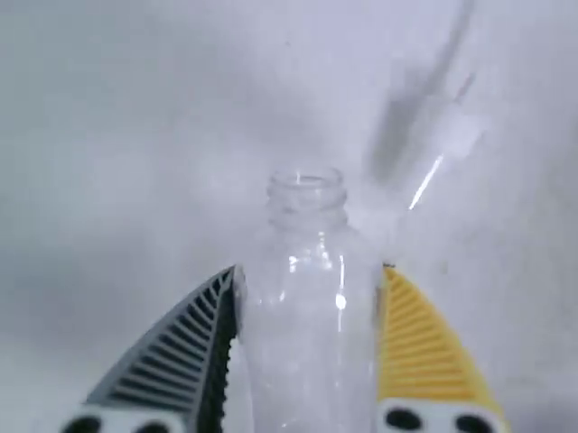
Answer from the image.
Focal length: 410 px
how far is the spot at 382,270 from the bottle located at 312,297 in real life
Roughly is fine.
2 cm.
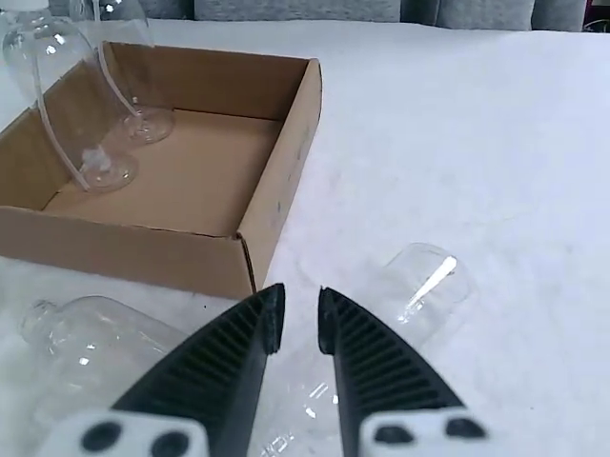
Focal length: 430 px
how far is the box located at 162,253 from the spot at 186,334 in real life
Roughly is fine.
4 cm.
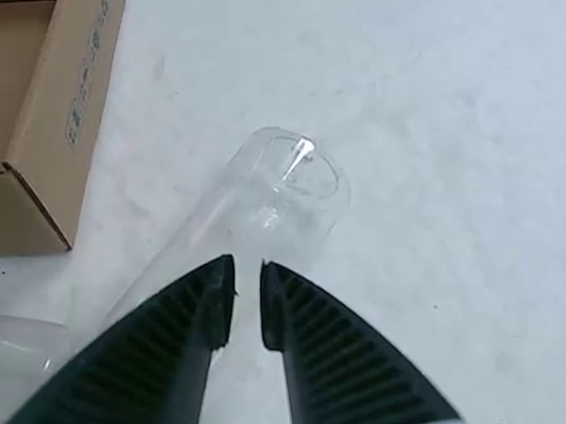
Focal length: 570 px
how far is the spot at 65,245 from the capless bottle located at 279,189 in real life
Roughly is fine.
9 cm.
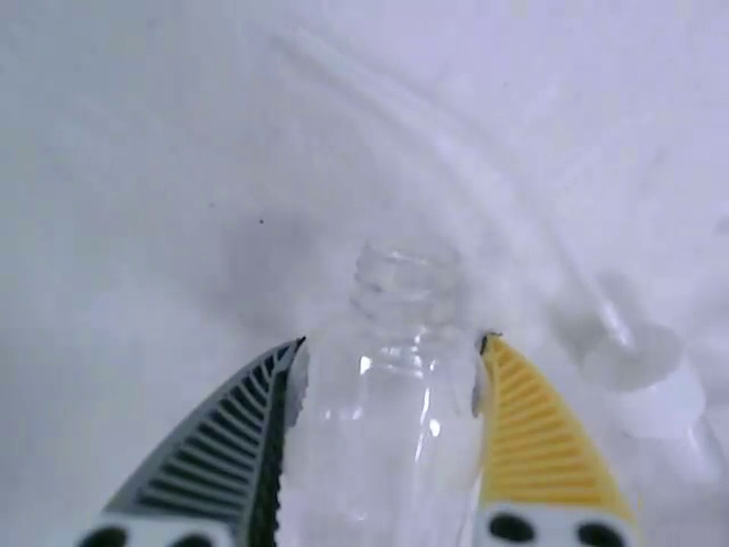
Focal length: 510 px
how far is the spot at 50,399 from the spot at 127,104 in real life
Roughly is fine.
8 cm.
